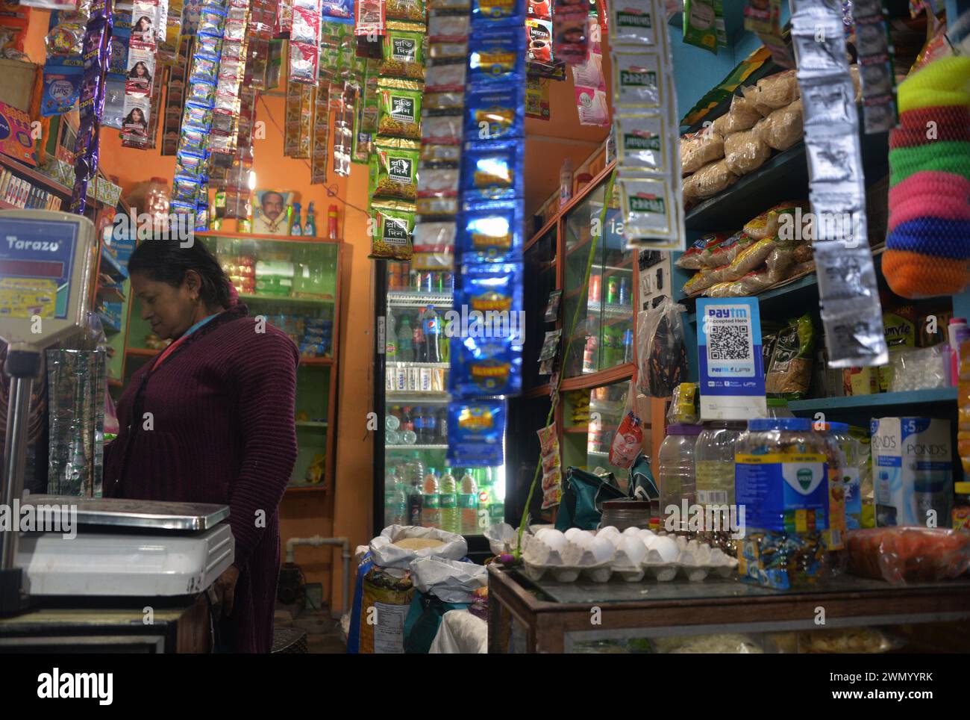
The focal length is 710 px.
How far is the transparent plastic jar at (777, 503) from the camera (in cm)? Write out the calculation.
Endpoints: (782, 418), (782, 589)
Actual span ≈ 30.3 cm
Span in the image = 589 − 418 = 171 px
Distance = focal length × actual span / span in the image = 710 × 30.3 / 171 = 125.8 cm
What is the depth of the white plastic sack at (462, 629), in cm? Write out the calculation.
Endpoints: (428, 650), (487, 650)
Actual span ≈ 20.6 cm
Span in the image = 487 − 428 = 59 px
Distance = focal length × actual span / span in the image = 710 × 20.6 / 59 = 247.9 cm
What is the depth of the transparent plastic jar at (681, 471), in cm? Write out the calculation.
Endpoints: (680, 423), (673, 531)
Actual span ≈ 31.9 cm
Span in the image = √((680 − 673)² + (531 − 423)²) = 108 px
Distance = focal length × actual span / span in the image = 710 × 31.9 / 108 = 209.7 cm
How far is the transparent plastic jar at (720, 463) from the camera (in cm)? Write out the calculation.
Endpoints: (722, 422), (710, 504)
Actual span ≈ 19.0 cm
Span in the image = √((722 − 710)² + (504 − 422)²) = 83 px
Distance = focal length × actual span / span in the image = 710 × 19.0 / 83 = 162.5 cm
